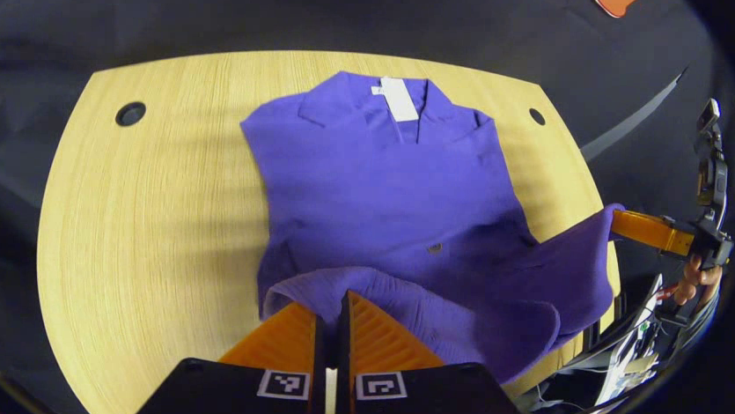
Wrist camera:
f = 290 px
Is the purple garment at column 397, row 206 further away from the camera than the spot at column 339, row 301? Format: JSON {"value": true}
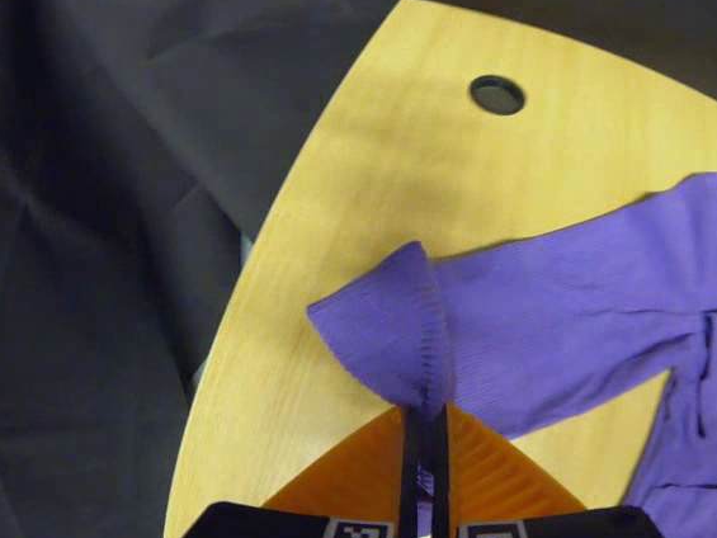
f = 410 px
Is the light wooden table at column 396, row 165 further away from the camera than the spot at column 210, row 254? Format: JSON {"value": false}
